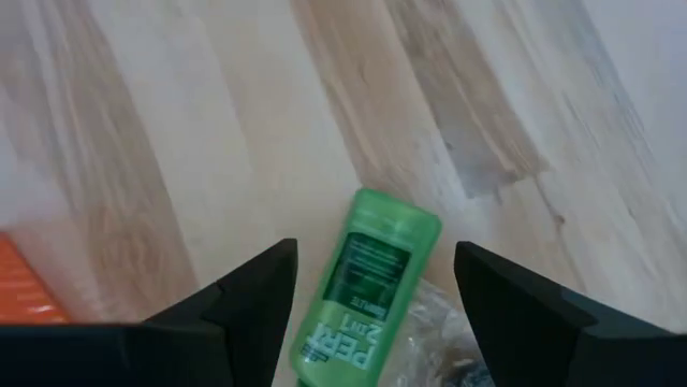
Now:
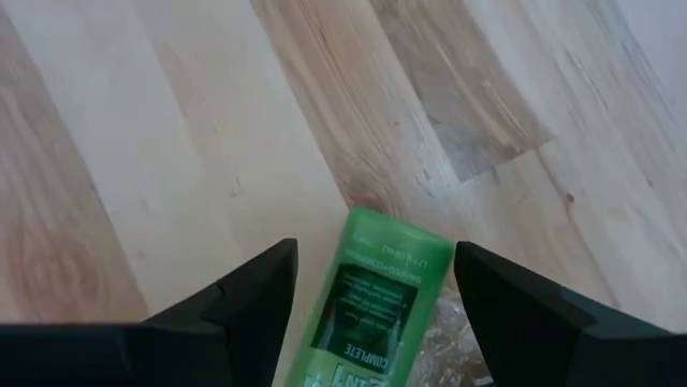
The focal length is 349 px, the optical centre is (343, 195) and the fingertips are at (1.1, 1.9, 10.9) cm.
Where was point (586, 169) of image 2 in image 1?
[577, 197]
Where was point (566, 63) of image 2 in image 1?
[565, 107]
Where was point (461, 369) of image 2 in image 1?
[442, 354]
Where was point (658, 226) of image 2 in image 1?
[636, 249]
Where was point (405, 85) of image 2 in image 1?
[427, 115]
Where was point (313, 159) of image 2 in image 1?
[345, 169]
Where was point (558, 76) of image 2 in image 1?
[558, 117]
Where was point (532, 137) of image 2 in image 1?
[532, 166]
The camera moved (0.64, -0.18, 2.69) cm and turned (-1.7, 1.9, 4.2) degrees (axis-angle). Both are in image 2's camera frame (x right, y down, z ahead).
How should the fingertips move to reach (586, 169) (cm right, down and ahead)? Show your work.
Same point in image 1: (577, 197)
Lens distortion: small
Corrected for the turn = (577, 197) rotated by (1.7, -1.9, -4.2) degrees = (560, 170)
Parallax in x = 560 − 586 = -26 px
Pixels from centre = 560 − 343 = 217 px
Depth = (focal length × move right − pixels from centre × move ahead) / parallax = (349 × 0.64 − 217 × 2.69) / (-26) = (223.36 − 583.73) / (-26) = -360.37 / (-26) = 13.9 cm
Right of the camera = (x − centre x) × depth / focal length = (586 − 343) × 13.9 / 349 = 9.7 cm
Down from the camera = (y − centre y) × depth / focal length = (169 − 195) × 13.9 / 349 = -1.0 cm
From the fingertips = (right, down, depth) − fingertips = (9.7, -1.0, 13.9) − (1.1, 1.9, 10.9) = (8.6, -2.9, 3.0) cm
Would the fingertips close on that exact spot? no
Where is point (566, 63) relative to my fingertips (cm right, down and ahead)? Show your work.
Same point in image 1: (565, 107)
Lens distortion: small
Corrected for the turn = (565, 107) rotated by (1.7, -1.9, -4.2) degrees = (544, 82)
Parallax in x = 544 − 566 = -22 px
Pixels from centre = 544 − 343 = 201 px
Depth = (focal length × move right − pixels from centre × move ahead) / parallax = (349 × 0.64 − 201 × 2.69) / (-22) = (223.36 − 540.69) / (-22) = -317.33 / (-22) = 14.4 cm
Right of the camera = (x − centre x) × depth / focal length = (566 − 343) × 14.4 / 349 = 9.2 cm
Down from the camera = (y − centre y) × depth / focal length = (63 − 195) × 14.4 / 349 = -5.4 cm
From the fingertips = (right, down, depth) − fingertips = (9.2, -5.4, 14.4) − (1.1, 1.9, 10.9) = (8.1, -7.3, 3.5) cm
Would the fingertips close on that exact spot? no
